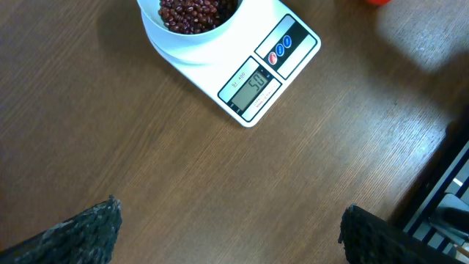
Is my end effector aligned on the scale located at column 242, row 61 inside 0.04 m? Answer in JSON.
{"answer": true}
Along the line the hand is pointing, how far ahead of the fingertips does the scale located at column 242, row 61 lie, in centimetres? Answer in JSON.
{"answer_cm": 24}
